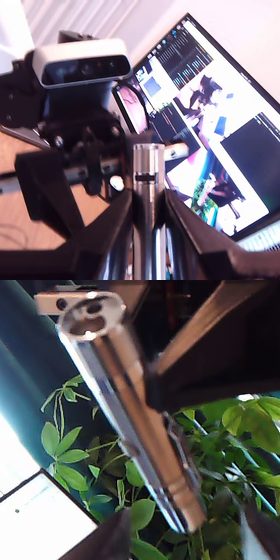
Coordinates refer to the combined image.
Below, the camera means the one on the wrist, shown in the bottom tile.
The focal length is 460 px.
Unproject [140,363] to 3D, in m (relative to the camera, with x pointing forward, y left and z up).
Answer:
(0.118, 0.000, 0.015)

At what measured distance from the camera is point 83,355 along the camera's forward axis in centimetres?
11.1

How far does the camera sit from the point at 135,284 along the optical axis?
17.3cm

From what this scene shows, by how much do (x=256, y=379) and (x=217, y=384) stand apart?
2.0 cm

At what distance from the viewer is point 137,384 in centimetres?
12.1

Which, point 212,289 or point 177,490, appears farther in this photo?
point 212,289

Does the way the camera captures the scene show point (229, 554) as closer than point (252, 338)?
No

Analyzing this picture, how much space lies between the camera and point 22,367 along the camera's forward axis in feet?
3.024

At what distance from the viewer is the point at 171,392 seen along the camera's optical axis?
134 mm

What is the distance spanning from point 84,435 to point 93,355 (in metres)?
0.804

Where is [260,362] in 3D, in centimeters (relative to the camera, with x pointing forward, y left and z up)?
(17.9, -4.7, 2.3)

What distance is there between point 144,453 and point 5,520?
470 mm

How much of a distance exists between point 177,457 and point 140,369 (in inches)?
1.52

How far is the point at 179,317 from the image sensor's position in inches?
7.84

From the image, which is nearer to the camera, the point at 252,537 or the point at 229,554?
the point at 252,537

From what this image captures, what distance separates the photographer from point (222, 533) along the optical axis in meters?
0.662

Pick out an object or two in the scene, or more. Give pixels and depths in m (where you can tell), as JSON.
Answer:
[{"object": "metallic laser pointer", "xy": [132, 412], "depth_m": 0.126}, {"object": "leafy green plant", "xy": [243, 435]}]

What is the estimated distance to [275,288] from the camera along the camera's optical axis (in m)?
0.156
